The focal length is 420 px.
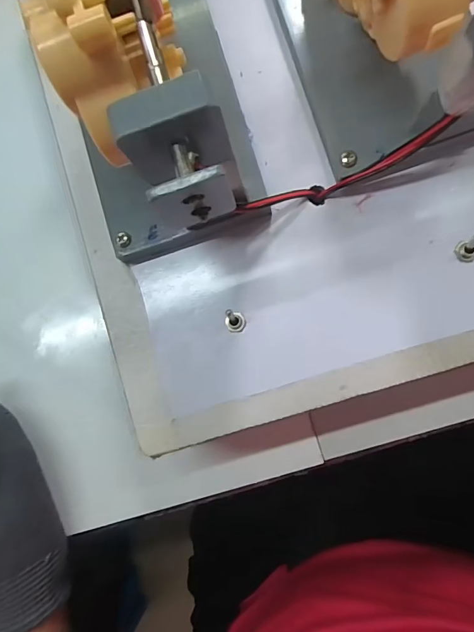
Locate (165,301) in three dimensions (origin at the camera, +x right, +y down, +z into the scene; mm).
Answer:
(-31, -6, 182)

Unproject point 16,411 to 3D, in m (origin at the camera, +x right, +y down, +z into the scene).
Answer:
(-0.130, 0.057, 0.246)

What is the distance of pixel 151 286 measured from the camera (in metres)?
0.184

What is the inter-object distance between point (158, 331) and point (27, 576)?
6.24 inches

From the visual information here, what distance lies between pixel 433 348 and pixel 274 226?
0.082 metres

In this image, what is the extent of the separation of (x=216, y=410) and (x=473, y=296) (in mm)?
113

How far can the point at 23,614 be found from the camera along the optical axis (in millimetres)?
222

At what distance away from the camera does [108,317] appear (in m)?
0.186

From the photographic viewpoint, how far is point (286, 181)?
181 millimetres

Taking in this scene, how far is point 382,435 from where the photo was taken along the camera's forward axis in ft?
0.766

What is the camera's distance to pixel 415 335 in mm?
167

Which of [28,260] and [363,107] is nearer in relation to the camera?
[363,107]

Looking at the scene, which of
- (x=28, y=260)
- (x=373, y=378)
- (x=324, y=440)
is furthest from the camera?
(x=28, y=260)

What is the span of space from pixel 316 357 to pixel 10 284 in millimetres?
427

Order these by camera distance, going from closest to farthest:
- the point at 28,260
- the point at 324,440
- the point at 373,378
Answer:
the point at 373,378 < the point at 324,440 < the point at 28,260

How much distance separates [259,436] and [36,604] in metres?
0.151

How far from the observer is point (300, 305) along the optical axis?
177 mm

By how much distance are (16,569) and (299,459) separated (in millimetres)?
161

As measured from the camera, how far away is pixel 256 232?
0.181 meters

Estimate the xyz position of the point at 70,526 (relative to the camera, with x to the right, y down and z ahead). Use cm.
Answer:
(-9.8, 12.5, 24.5)

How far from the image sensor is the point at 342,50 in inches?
6.65

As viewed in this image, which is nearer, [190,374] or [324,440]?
[190,374]
